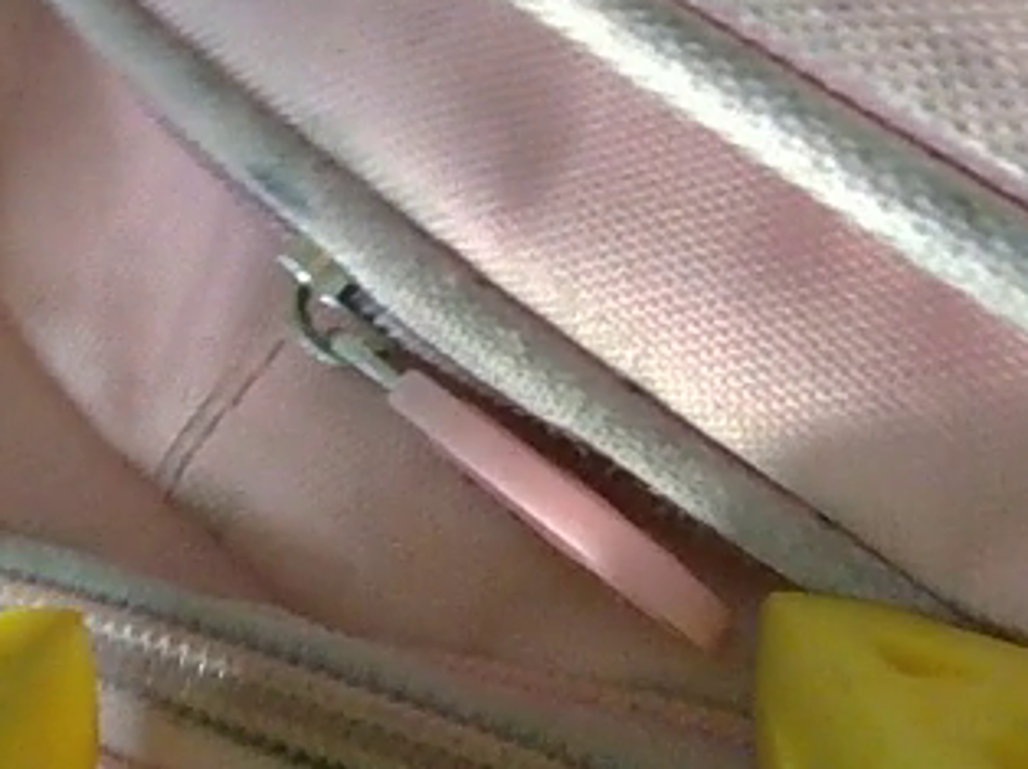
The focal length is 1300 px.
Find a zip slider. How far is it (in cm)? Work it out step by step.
Pixel: (335, 328)
Edges: (298, 284), (715, 647)
Size in pixels = sqrt((715 - 298)^2 + (647 - 284)^2) = 553 px
True size ≈ 4.3 cm
Distance = focal length * true size / size in pixels = 1300 * 4.3 / 553 = 10.1 cm
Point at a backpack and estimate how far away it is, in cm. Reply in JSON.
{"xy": [882, 204], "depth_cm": 7.1}
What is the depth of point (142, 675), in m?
0.098
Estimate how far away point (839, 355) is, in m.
0.078
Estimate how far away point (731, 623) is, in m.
0.088
